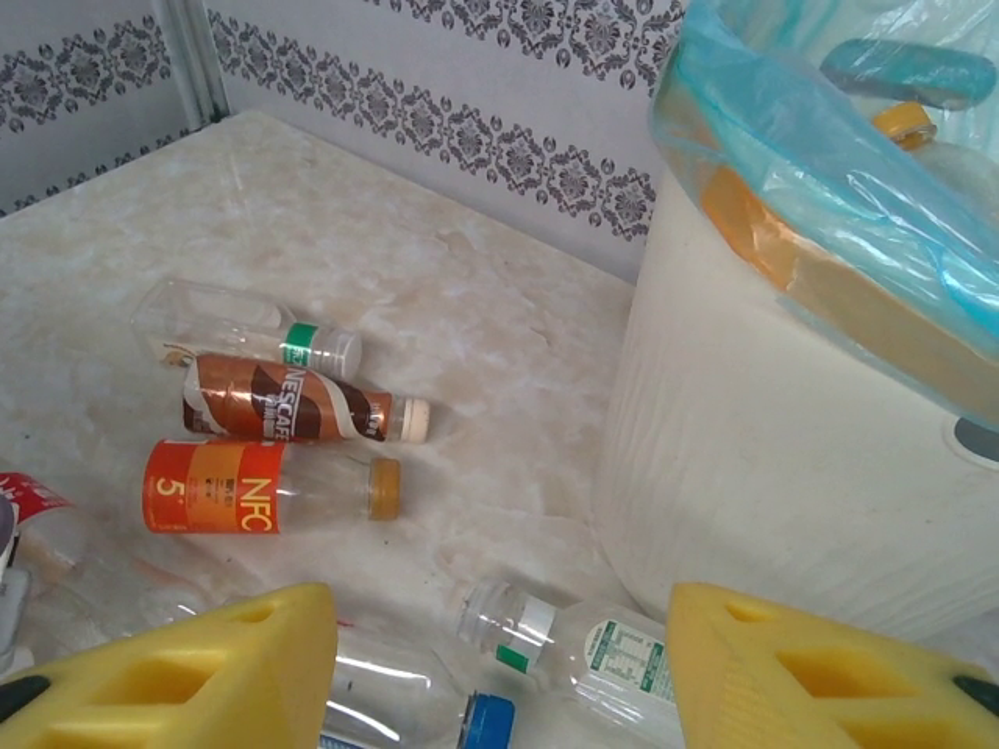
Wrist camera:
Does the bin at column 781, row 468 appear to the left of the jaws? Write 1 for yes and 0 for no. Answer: 0
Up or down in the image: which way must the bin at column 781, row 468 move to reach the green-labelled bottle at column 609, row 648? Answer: down
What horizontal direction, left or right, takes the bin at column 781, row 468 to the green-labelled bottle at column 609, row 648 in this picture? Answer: left
